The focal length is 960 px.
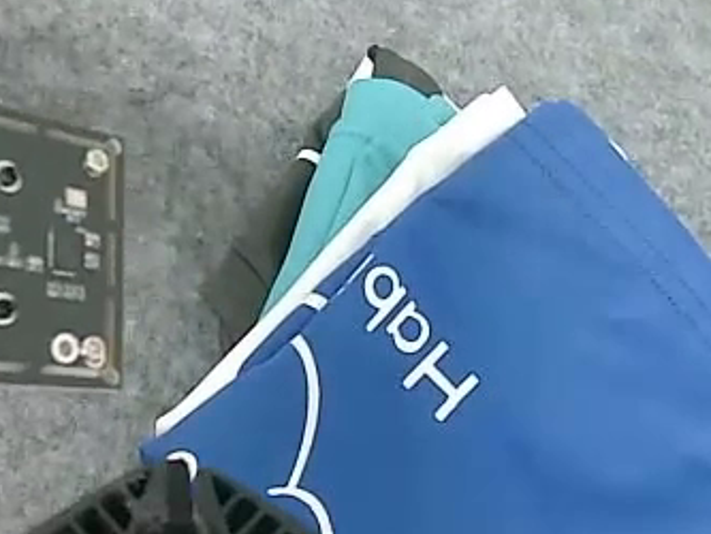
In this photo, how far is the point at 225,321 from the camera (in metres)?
0.324

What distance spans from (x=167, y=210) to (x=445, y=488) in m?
0.132

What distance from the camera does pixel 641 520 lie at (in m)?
0.285

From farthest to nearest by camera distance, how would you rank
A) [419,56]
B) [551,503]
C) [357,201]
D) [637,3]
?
[637,3] > [419,56] > [357,201] > [551,503]

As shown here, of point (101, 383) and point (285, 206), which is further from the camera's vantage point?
point (285, 206)

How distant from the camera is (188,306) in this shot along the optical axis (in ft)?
1.062

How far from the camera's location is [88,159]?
0.139 m

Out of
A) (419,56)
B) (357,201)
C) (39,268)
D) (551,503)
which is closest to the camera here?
(39,268)

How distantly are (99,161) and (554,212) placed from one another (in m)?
0.191

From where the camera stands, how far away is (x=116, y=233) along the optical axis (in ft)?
0.463

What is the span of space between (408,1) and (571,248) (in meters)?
0.138

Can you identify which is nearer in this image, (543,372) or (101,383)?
(101,383)

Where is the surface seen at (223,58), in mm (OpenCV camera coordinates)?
(-48, -75, 349)

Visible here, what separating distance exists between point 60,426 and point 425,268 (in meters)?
0.125

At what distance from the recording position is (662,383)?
302 mm

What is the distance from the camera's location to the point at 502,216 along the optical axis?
0.995 ft

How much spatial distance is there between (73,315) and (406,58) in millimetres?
271

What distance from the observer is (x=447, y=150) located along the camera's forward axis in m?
0.312

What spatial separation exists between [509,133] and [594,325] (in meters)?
0.064

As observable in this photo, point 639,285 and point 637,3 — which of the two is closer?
point 639,285

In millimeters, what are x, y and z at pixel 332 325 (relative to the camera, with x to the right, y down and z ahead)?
(-7, 17, 281)

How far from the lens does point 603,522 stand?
282 millimetres

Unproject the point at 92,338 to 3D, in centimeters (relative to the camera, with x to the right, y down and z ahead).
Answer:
(-3.8, 1.0, 13.5)
